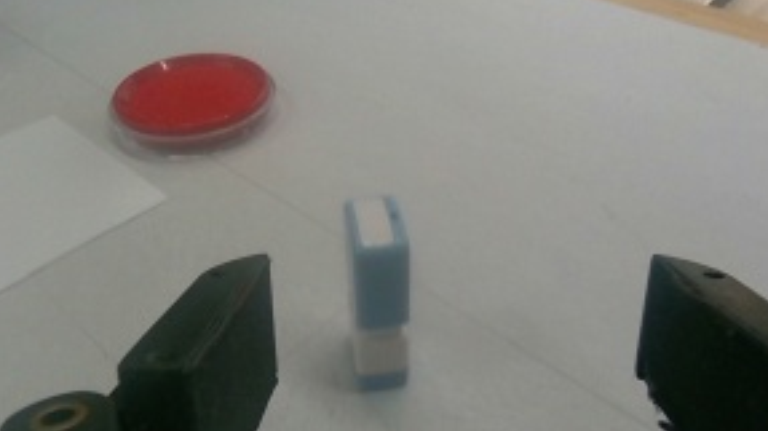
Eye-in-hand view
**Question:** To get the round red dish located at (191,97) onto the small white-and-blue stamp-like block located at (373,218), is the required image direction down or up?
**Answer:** down

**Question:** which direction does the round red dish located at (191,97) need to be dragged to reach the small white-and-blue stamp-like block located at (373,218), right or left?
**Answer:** right

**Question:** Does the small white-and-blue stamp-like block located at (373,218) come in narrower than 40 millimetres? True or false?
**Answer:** true

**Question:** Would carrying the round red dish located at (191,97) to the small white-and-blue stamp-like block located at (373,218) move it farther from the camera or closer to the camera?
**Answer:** closer

